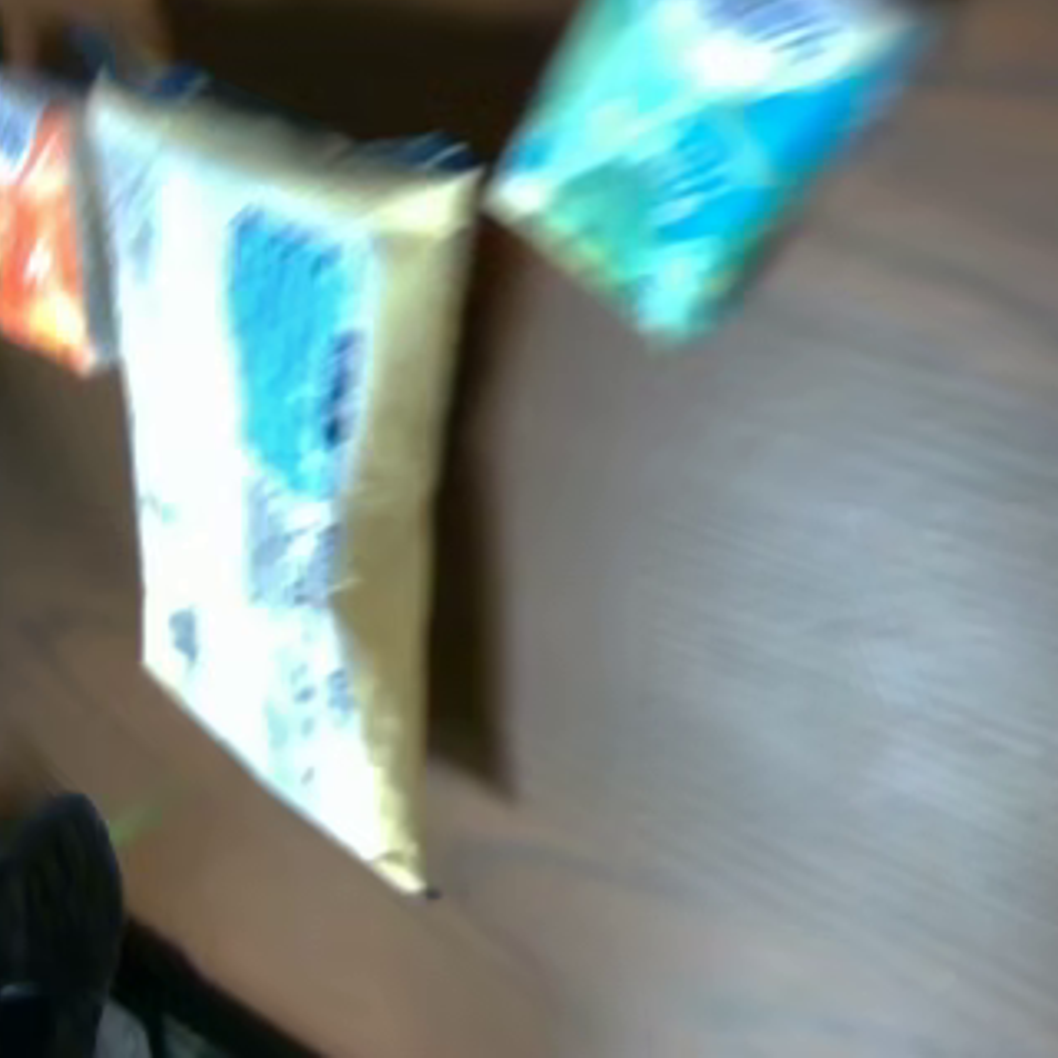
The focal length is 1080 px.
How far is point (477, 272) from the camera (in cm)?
26.2
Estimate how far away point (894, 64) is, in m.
0.18
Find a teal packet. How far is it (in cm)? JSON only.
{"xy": [745, 44], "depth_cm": 17.7}
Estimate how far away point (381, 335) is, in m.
0.23
